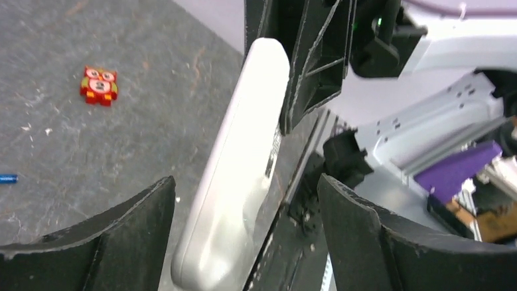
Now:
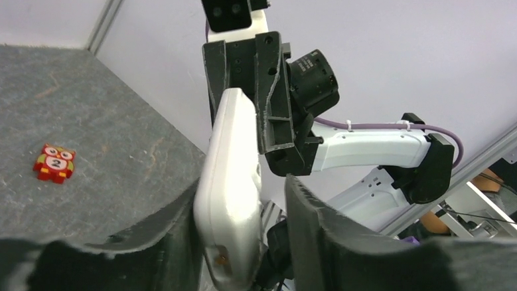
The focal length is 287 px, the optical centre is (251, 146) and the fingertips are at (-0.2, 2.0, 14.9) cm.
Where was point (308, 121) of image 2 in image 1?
[393, 0]
